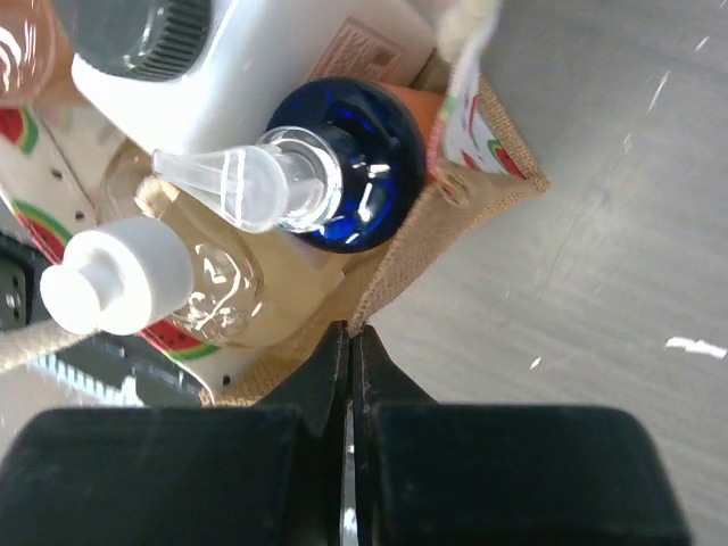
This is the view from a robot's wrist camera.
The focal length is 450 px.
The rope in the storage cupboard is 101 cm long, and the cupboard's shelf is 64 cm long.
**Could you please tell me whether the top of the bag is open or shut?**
The top of the bag is open.

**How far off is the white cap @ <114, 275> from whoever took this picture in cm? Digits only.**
11.0

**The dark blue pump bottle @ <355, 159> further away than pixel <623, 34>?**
No

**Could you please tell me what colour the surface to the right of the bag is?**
The surface is grey.

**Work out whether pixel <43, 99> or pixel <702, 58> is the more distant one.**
pixel <702, 58>

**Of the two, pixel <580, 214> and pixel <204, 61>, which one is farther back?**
pixel <580, 214>

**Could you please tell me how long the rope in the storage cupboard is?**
The rope in the storage cupboard is 101 cm long.

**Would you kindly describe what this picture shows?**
A dark gripper is positioned by an open tan bag with a watermelon print, which holds several bottles and rests on a grey surface.

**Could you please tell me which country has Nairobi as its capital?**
Kenya

